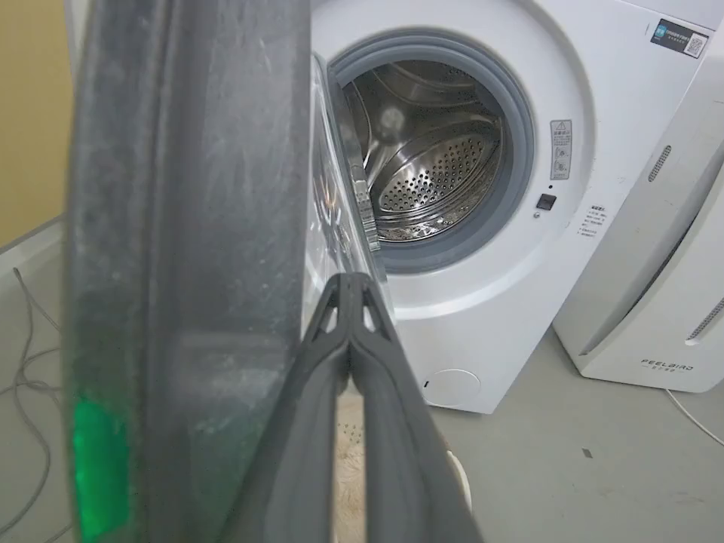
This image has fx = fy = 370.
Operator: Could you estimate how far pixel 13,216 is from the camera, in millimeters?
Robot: about 848 mm
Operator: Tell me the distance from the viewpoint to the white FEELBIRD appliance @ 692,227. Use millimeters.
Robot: about 707 mm
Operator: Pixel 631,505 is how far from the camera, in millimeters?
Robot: about 692 mm
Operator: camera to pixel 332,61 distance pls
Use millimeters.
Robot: about 447 mm
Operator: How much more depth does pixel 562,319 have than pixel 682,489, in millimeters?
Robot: about 309 mm
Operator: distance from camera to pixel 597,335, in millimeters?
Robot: about 923 mm
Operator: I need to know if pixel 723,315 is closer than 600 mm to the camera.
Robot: no
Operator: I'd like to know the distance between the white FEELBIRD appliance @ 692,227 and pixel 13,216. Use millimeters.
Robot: about 1496 mm
